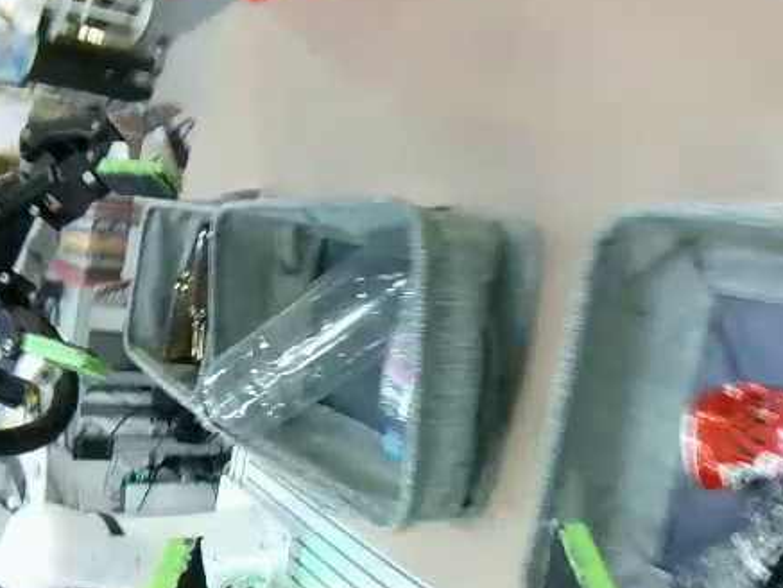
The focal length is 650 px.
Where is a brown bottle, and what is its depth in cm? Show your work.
Pixel: (187, 327)
Edges: (183, 362), (191, 248)
Apparent size = √((191 − 183)² + (362 − 248)²) = 114 px
Actual size ≈ 14.9 cm
Depth = focal length × actual size ÷ apparent size = 650 × 14.9 ÷ 114 = 85.0 cm
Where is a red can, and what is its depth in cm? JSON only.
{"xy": [740, 427], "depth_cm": 27.3}
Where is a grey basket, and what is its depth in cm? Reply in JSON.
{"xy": [699, 296], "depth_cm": 32.3}
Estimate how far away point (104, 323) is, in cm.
216.5
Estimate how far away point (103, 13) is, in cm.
390.2
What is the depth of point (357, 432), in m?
0.567
